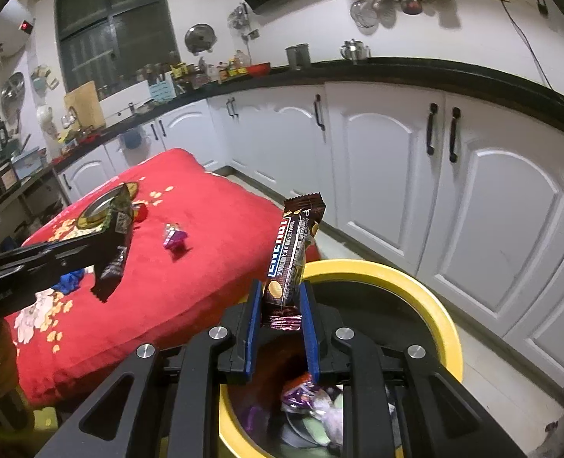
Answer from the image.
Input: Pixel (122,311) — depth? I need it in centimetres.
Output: 22.0 centimetres.
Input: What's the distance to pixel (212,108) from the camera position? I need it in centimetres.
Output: 150.9 centimetres.
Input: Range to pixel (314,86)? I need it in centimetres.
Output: 67.0 centimetres.
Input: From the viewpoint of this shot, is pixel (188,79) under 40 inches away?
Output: No.
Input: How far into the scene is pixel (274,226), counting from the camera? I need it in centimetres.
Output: 31.1 centimetres.
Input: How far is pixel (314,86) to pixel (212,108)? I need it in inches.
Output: 43.9 inches.
